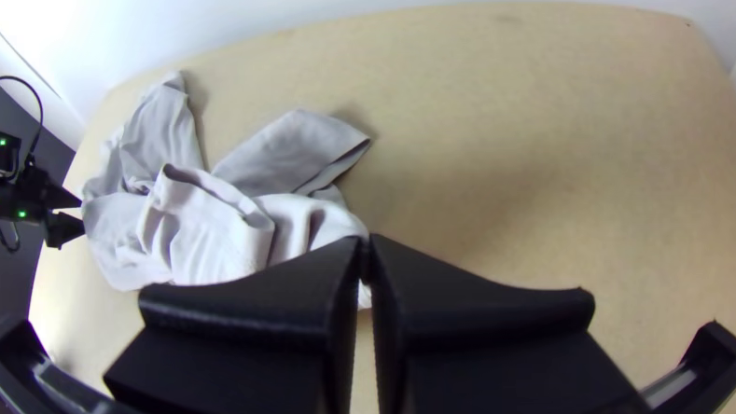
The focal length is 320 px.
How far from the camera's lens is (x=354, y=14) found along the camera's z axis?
0.40 metres

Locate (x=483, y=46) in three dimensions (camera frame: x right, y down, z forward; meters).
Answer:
(0.123, -0.164, 0.288)

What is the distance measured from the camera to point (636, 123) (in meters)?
0.21

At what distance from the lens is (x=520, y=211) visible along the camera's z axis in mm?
220

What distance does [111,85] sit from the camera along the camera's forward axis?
0.58 m

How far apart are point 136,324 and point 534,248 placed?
0.40 metres

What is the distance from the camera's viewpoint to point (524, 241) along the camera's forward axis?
0.693ft

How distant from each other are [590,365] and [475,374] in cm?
1.8

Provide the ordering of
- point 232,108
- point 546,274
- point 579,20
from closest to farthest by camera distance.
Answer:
point 546,274 < point 579,20 < point 232,108

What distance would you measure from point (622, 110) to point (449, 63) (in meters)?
0.18

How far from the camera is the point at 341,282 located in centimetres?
6.3

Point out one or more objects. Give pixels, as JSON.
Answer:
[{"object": "t-shirt", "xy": [210, 236]}]

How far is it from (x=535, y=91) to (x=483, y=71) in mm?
57

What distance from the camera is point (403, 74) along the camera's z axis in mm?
304

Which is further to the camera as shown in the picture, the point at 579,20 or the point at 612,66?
the point at 579,20

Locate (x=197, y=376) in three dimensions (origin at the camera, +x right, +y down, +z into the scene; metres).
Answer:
(-0.022, 0.023, 0.034)

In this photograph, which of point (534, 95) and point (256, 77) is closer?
point (534, 95)

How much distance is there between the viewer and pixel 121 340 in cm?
27.8
